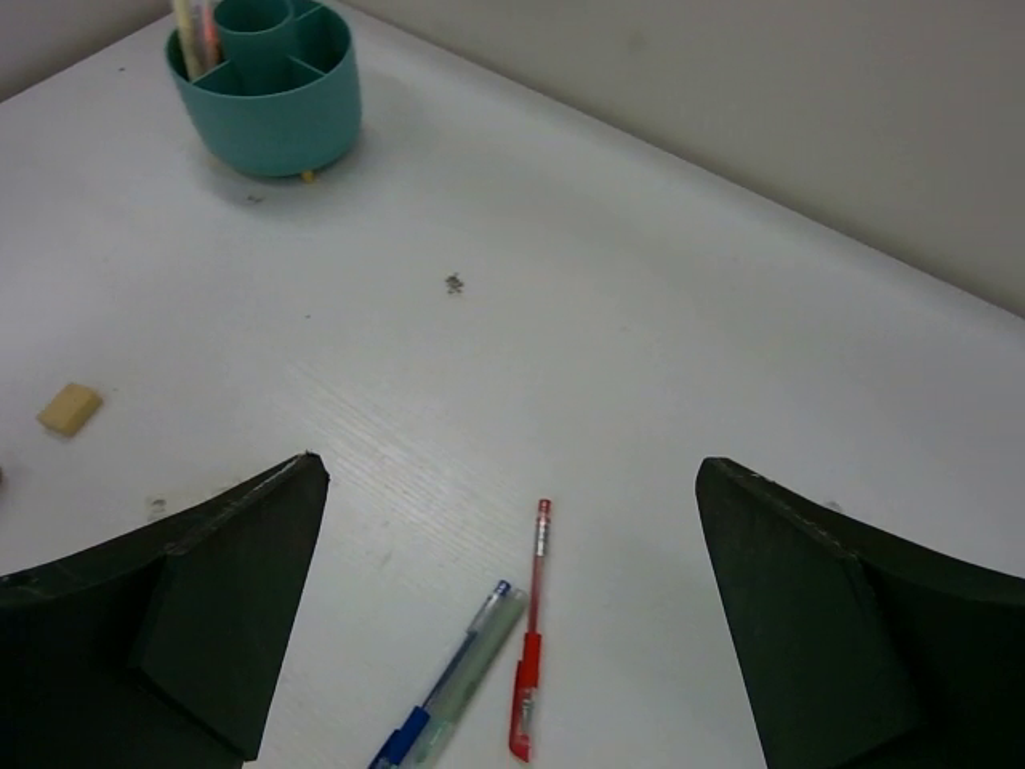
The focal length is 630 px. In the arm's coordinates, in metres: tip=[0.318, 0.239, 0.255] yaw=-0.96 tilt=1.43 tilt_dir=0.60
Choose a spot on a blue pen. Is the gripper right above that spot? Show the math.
Blue pen: pixel (396, 744)
Where the gripper would land: (486, 658)
Offset right in the picture ≈ -0.046 m
Offset up in the picture ≈ -0.043 m
Picture right, in the arm's axes = (cos(yaw), sin(yaw)) = (cos(-0.96), sin(-0.96)) = (0.574, -0.819)
Picture up, in the arm's axes = (-sin(yaw), cos(yaw)) = (0.819, 0.574)
Move = offset right × picture right + offset up × picture up = -0.046 × (0.574, -0.819) + (-0.043) × (0.819, 0.574) = (-0.062, 0.013) m
Goal = tip + move = (0.318, 0.239) + (-0.062, 0.013) = (0.256, 0.252) m
Distance to move = √((-0.062)² + 0.013²) = 0.063 m
Lined up (within 0.02 m)? 0.063 ≥ 0.02, so no
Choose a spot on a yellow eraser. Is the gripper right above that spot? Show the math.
Yellow eraser: pixel (76, 401)
Where the gripper would land: (486, 658)
Offset right in the picture ≈ -0.281 m
Offset up in the picture ≈ 0.156 m
Picture right, in the arm's axes = (cos(yaw), sin(yaw)) = (cos(-0.96), sin(-0.96)) = (0.574, -0.819)
Picture up, in the arm's axes = (-sin(yaw), cos(yaw)) = (0.819, 0.574)
Move = offset right × picture right + offset up × picture up = -0.281 × (0.574, -0.819) + 0.156 × (0.819, 0.574) = (-0.034, 0.320) m
Goal = tip + move = (0.318, 0.239) + (-0.034, 0.320) = (0.284, 0.559) m
Distance to move = √((-0.034)² + 0.320²) = 0.322 m
Lined up (within 0.02 m)? 0.322 ≥ 0.02, so no
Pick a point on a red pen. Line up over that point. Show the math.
Red pen: pixel (529, 672)
Where the gripper would land: (486, 658)
Offset right in the picture ≈ 0.024 m
Offset up in the picture ≈ -0.007 m
Picture right, in the arm's axes = (cos(yaw), sin(yaw)) = (cos(-0.96), sin(-0.96)) = (0.574, -0.819)
Picture up, in the arm's axes = (-sin(yaw), cos(yaw)) = (0.819, 0.574)
Move = offset right × picture right + offset up × picture up = 0.024 × (0.574, -0.819) + (-0.007) × (0.819, 0.574) = (0.008, -0.024) m
Goal = tip + move = (0.318, 0.239) + (0.008, -0.024) = (0.326, 0.215) m
Distance to move = √(0.008² + (-0.024)²) = 0.025 m
Lined up to begin with (within 0.02 m)? 0.025 ≥ 0.02, so no
